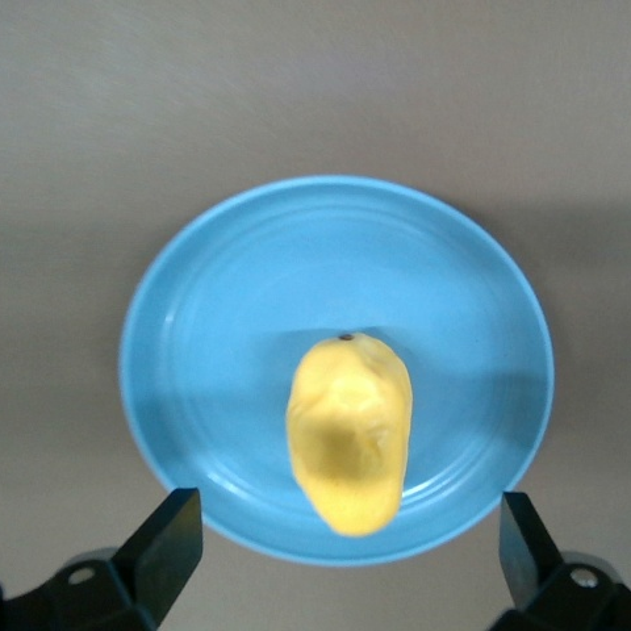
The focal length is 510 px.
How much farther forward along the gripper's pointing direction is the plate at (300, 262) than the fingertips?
0.081 m
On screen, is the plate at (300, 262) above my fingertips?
yes
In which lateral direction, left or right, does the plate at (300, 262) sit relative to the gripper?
left
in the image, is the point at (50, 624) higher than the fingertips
no
